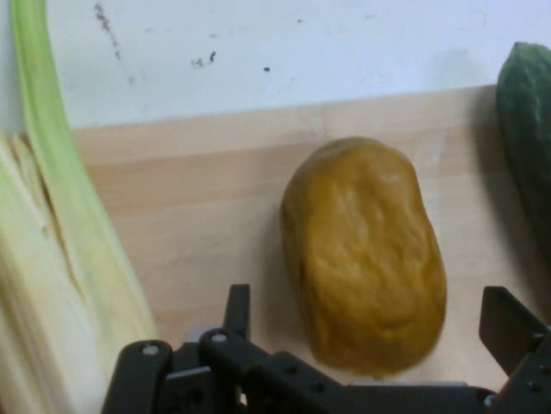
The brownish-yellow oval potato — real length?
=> 0.103 meters
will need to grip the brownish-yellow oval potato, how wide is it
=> 0.061 meters
